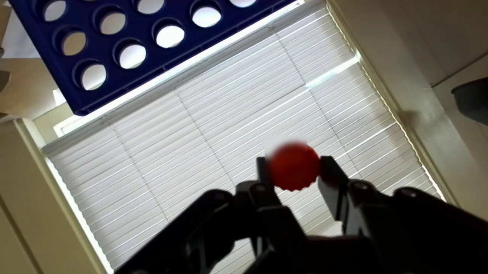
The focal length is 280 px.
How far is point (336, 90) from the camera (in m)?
0.80
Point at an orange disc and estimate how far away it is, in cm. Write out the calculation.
Position in the image: (293, 166)
Endpoints: (269, 166), (319, 166)
Size in the image = 319 − 269 = 50 px
Actual size ≈ 2.8 cm
Distance = focal length × actual size / size in the image = 280 × 2.8 / 50 = 15.7 cm
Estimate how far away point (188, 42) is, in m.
0.22
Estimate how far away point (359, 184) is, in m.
0.13
